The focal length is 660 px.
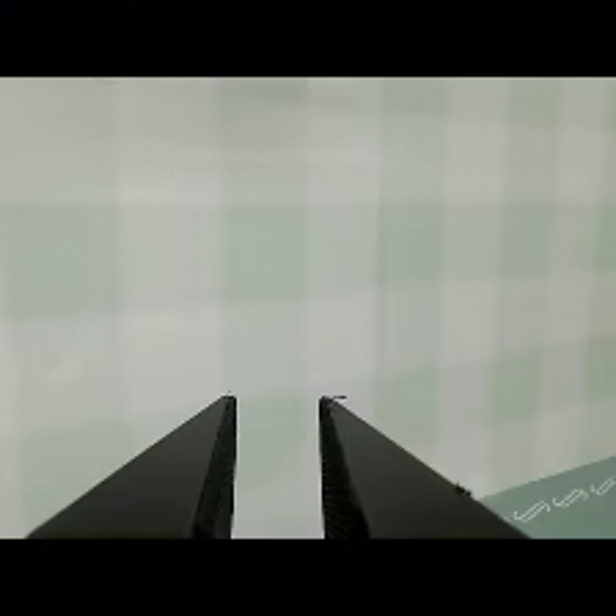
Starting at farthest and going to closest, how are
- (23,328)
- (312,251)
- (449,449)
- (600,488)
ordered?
(600,488) → (449,449) → (312,251) → (23,328)

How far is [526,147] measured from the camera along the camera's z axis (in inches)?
13.10

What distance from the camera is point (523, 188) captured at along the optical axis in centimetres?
33.6

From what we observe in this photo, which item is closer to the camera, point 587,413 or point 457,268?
point 457,268

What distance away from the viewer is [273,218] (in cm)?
26.5

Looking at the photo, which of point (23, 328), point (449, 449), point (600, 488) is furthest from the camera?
point (600, 488)

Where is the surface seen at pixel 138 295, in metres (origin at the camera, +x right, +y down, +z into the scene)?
(-0.054, -0.008, 0.241)

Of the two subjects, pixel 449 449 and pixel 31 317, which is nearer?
pixel 31 317

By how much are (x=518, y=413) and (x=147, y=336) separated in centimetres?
21.8

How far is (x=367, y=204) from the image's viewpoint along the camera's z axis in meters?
0.287

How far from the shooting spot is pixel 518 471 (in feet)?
1.210

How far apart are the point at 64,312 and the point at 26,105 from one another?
2.70 inches

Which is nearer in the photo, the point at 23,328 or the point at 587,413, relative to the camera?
the point at 23,328

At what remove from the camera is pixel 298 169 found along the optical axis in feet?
0.875

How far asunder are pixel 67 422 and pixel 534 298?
0.247 m

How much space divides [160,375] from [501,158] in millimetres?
198

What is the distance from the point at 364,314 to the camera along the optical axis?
295mm

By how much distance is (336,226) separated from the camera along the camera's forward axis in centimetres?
28.1

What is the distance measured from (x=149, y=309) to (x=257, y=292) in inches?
1.77

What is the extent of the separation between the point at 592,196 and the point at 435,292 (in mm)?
123

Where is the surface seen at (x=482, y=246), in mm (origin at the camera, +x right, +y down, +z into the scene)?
(97, -36, 327)

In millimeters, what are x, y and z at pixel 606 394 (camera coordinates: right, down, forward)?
(194, 46, 401)

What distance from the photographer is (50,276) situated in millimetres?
224
